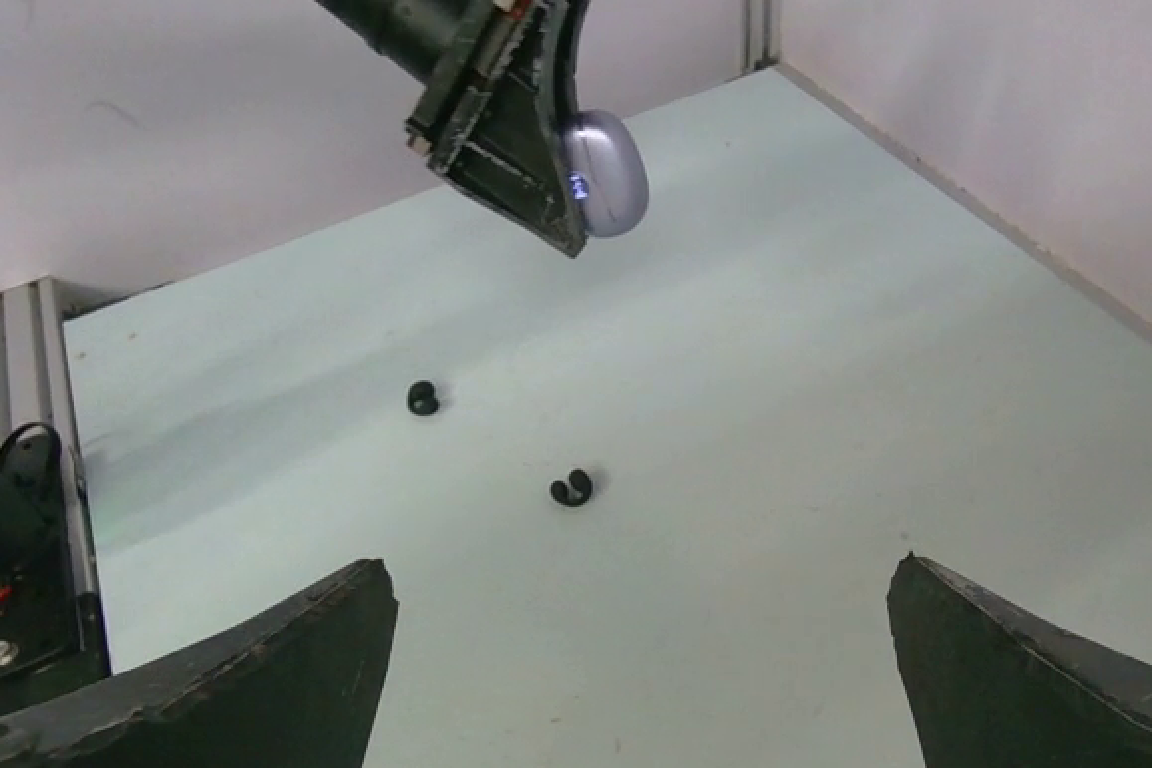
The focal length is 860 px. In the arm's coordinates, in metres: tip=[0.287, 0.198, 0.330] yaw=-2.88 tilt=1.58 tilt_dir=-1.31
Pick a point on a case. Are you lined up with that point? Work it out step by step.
Case: pixel (603, 170)
Going straight down, the gripper lands: below the picture
Gap right in the picture ~ -0.025 m
Gap up in the picture ~ 0.310 m
Picture right, in the arm's axes = (cos(yaw), sin(yaw)) = (cos(-2.88), sin(-2.88)) = (-0.966, -0.259)
Picture up, in the arm's axes = (-sin(yaw), cos(yaw)) = (0.259, -0.966)
Move = gap right * picture right + gap up * picture up = -0.025 * (-0.966, -0.259) + 0.310 * (0.259, -0.966) = (0.104, -0.293) m
Goal = tip + move = (0.287, 0.198) + (0.104, -0.293) = (0.391, -0.095) m
Length of the move = sqrt(0.104**2 + (-0.293)**2) = 0.311 m
Lined up (within 0.02 m)? 0.311 >= 0.02, so no
